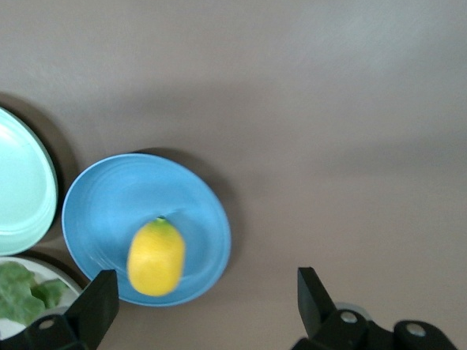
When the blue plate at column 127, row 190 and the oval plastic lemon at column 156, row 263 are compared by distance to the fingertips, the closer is the oval plastic lemon.
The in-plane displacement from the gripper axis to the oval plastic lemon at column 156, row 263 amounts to 6.4 cm to the left and 6.5 cm down.
